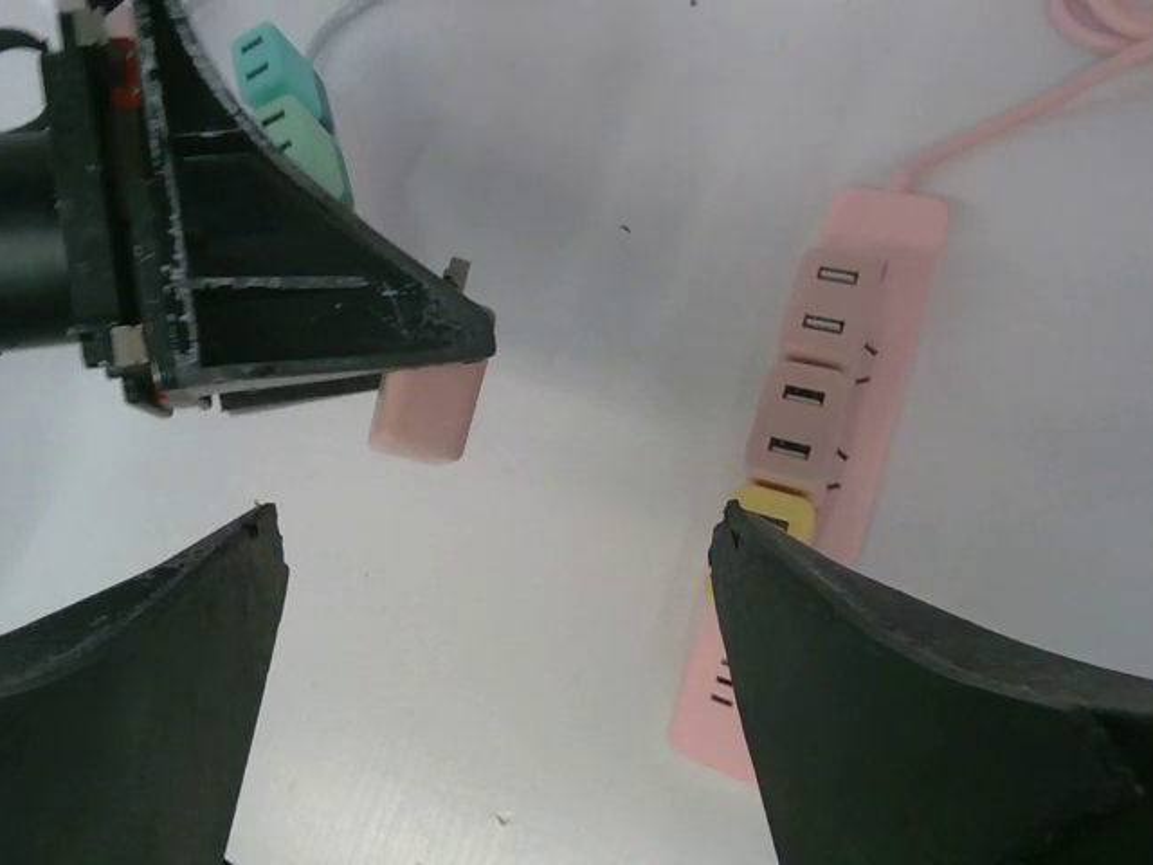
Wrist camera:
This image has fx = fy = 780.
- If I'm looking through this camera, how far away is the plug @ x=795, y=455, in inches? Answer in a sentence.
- In camera coordinates, the plug @ x=795, y=455 has a depth of 9.5 in.
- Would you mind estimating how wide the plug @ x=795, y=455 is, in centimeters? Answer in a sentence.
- Width-wise, the plug @ x=795, y=455 comes in at 2.6 cm.
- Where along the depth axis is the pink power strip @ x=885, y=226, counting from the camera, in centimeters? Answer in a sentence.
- Measured from the camera, the pink power strip @ x=885, y=226 is 30.0 cm away.
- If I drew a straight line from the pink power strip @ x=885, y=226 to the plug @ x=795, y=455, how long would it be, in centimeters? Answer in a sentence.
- The estimated distance from the plug @ x=795, y=455 to the pink power strip @ x=885, y=226 is 12.0 cm.
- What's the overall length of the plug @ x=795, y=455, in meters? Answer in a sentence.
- The maximum extent of the plug @ x=795, y=455 is roughly 0.041 m.
